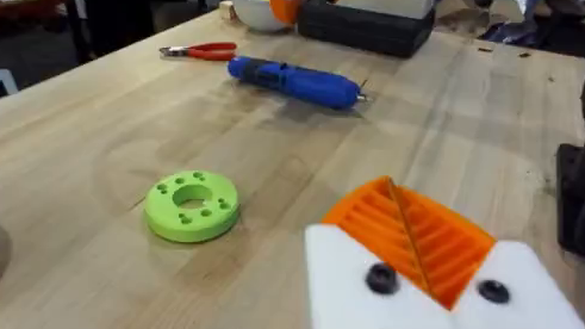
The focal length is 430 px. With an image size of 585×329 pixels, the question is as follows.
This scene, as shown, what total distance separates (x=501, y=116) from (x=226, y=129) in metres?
0.39

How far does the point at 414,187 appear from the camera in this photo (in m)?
0.47

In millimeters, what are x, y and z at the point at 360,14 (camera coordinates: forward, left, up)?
(806, -124, 274)

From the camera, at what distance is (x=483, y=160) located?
1.722 ft

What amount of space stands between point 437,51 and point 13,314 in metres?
0.77

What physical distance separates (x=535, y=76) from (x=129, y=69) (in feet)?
2.22

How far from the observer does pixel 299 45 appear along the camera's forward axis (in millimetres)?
820

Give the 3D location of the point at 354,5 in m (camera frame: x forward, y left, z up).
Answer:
(0.829, -0.117, 0.300)

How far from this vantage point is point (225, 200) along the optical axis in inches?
16.07

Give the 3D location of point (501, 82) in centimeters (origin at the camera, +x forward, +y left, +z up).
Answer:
(71.8, -34.0, 13.3)

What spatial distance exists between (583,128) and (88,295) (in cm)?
64.2

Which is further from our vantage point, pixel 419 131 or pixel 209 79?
pixel 209 79

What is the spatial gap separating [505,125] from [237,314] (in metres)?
0.46

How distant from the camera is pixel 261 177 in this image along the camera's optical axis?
476mm

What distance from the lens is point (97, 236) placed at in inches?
15.34

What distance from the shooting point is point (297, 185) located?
0.47m

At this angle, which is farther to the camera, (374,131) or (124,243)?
(374,131)

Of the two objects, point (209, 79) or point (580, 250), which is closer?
point (580, 250)

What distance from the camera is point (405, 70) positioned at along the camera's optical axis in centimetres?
74.3

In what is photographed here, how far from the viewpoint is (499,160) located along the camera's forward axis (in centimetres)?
52.7

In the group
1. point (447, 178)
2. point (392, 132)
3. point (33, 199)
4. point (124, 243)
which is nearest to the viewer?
point (124, 243)

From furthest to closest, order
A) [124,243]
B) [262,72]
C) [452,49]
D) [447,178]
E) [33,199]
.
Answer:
[452,49], [262,72], [447,178], [33,199], [124,243]

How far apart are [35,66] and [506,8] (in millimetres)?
2892
